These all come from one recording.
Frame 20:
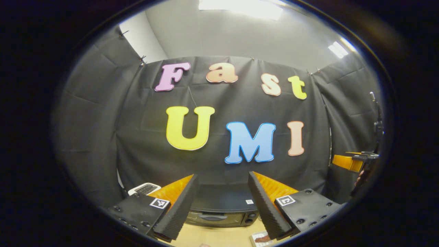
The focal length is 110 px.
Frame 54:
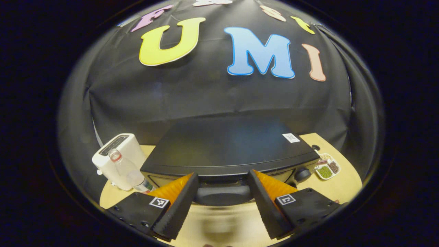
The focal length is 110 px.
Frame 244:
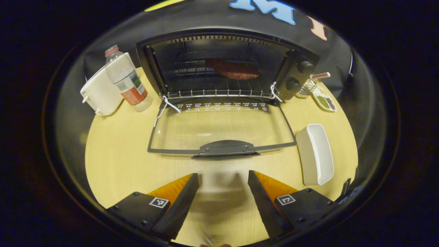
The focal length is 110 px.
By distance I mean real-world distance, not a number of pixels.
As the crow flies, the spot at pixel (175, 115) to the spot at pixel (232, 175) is 18 cm.
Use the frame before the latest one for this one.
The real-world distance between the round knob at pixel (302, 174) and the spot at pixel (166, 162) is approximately 26 cm.
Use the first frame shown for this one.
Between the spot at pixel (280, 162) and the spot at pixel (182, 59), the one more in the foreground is the spot at pixel (280, 162).
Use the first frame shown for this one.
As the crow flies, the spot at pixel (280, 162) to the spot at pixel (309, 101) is 72 cm.
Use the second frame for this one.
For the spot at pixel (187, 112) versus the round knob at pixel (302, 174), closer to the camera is the round knob at pixel (302, 174).
